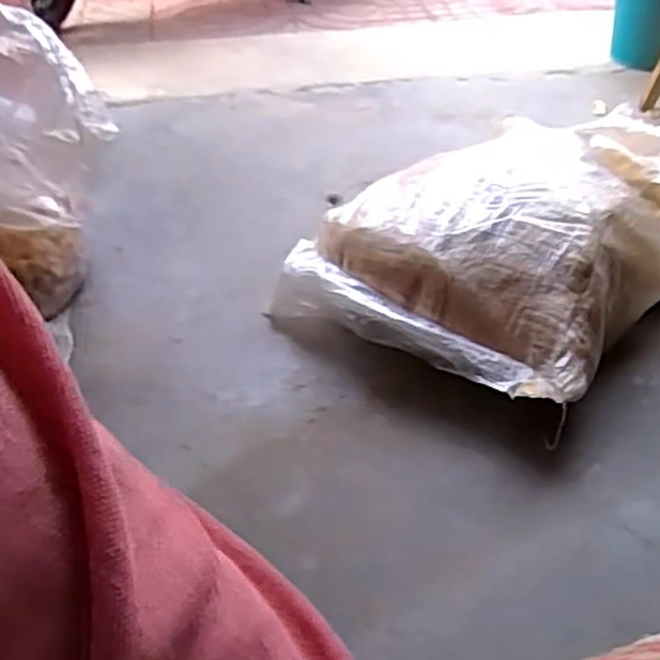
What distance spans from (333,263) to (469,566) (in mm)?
534

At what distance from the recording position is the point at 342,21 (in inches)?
105.87

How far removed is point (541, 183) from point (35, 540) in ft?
3.450

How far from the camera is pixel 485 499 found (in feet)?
2.902

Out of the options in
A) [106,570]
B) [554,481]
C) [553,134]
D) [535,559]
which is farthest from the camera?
[553,134]

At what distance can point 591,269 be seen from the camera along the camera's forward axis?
3.178 feet

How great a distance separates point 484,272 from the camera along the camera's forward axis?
1009 mm

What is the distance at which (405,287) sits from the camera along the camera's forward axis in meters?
1.068

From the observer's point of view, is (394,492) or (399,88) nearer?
(394,492)

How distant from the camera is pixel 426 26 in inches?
99.56

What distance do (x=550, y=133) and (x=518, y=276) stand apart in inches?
13.76

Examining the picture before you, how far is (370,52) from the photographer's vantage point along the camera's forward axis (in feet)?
7.562

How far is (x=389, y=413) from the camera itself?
103.0 cm

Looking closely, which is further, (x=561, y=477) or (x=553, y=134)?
(x=553, y=134)

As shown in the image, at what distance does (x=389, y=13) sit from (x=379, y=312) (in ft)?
6.299

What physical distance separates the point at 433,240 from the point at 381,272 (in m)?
0.088

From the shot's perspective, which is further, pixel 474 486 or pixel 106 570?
pixel 474 486

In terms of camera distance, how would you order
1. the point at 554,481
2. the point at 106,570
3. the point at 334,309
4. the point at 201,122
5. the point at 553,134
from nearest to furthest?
1. the point at 106,570
2. the point at 554,481
3. the point at 334,309
4. the point at 553,134
5. the point at 201,122

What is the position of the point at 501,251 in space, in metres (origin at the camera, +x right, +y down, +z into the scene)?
(0.236, -0.102, 1.015)

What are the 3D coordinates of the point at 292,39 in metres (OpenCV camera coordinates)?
(-0.080, -0.825, 2.424)

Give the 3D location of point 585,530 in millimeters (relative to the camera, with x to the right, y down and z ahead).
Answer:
(301, 234, 817)

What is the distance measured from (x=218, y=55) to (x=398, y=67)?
0.498 meters

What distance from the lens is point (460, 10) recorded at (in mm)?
2664
